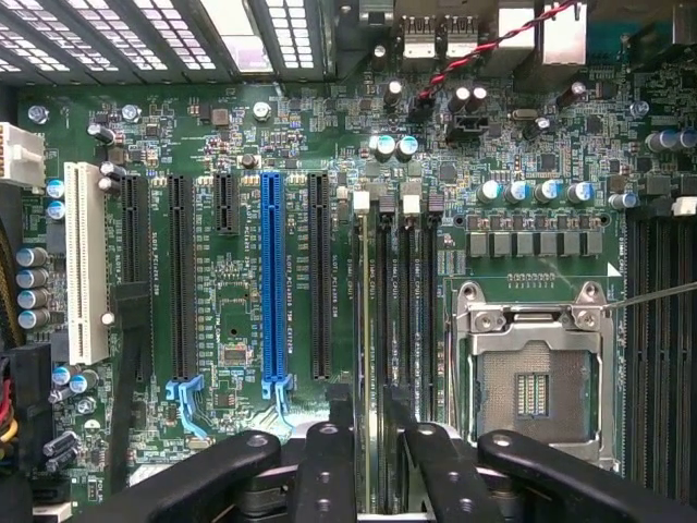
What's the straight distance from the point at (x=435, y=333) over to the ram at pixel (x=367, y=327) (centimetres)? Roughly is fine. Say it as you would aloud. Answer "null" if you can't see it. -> Three centimetres
